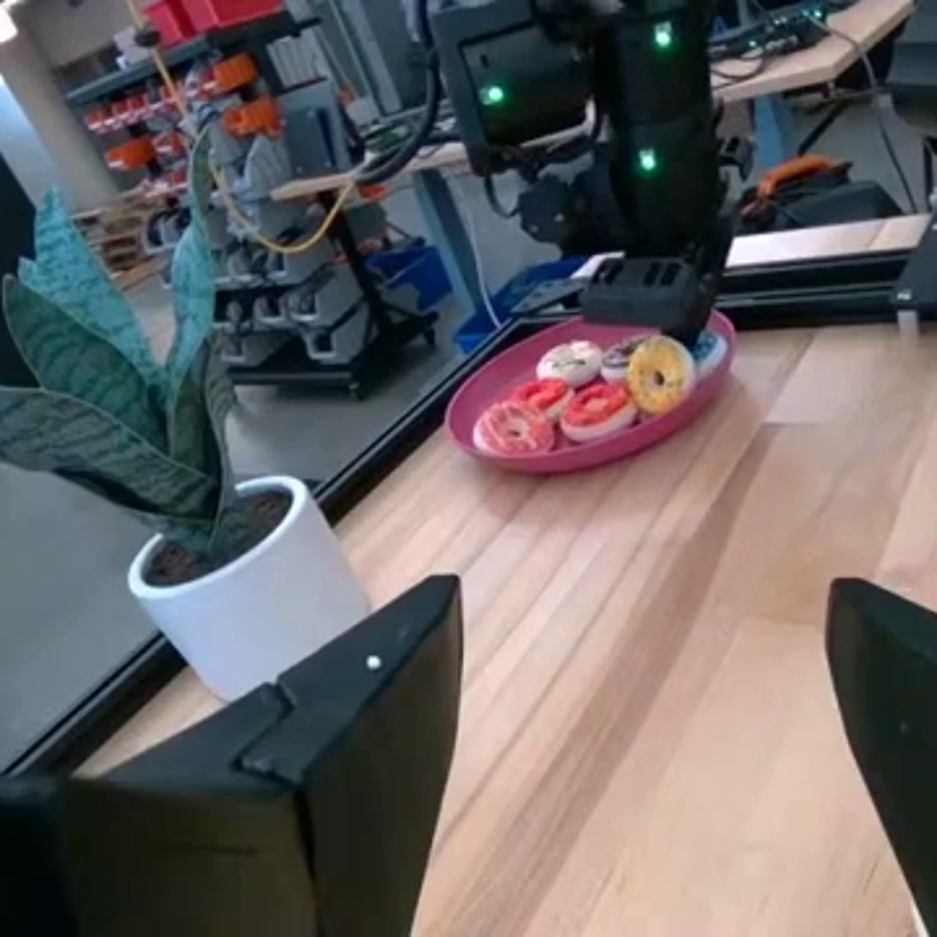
### Seen from the camera, is the motion right or left when the hand shifts sideways from where the red donut at (511, 428) is to where the yellow sprinkled donut at (662, 363) is?
right

### If the yellow sprinkled donut at (662, 363) and the red donut at (511, 428) swapped places, on which side of the red donut at (511, 428) would the yellow sprinkled donut at (662, 363) then be in the image, right or left?
left

